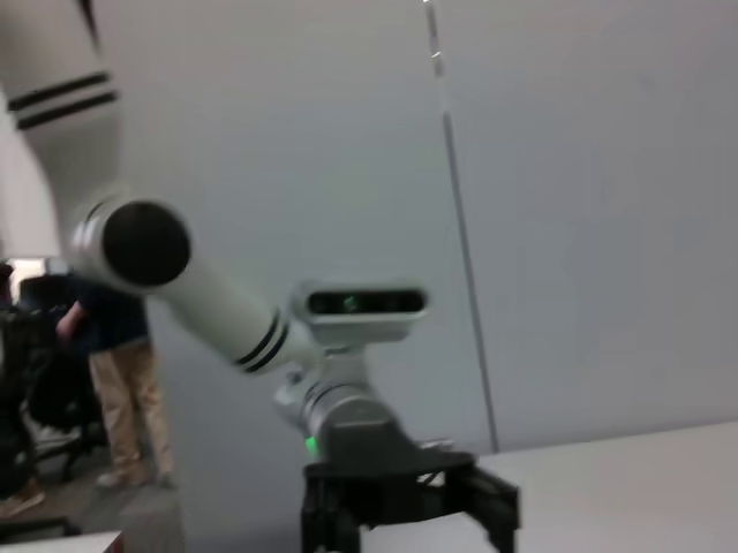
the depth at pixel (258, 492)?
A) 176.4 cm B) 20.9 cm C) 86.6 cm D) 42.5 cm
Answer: C) 86.6 cm
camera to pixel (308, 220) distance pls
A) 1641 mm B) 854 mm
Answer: B) 854 mm
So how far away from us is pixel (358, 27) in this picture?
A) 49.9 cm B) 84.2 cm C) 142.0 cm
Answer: B) 84.2 cm
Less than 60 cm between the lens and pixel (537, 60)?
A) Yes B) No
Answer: B) No
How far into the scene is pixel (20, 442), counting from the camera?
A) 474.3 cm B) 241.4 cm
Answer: B) 241.4 cm
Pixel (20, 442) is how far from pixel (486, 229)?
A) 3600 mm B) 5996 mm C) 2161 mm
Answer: C) 2161 mm
